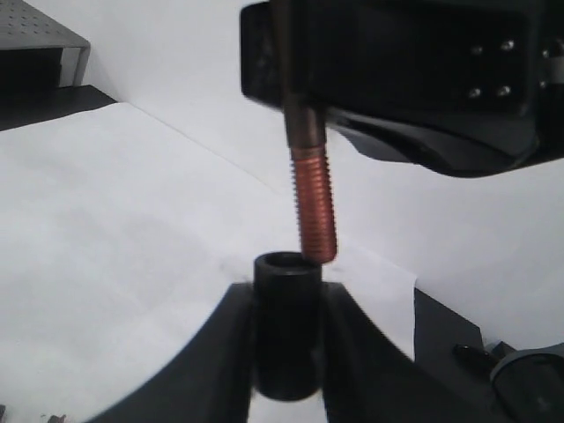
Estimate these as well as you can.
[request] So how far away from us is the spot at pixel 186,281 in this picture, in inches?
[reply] Approximately 18.4 in
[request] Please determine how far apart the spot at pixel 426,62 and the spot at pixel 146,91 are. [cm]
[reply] Approximately 68.4 cm
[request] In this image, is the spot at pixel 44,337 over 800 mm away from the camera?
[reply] No
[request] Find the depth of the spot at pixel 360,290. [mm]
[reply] Approximately 596 mm
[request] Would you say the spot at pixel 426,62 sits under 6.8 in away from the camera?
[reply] Yes
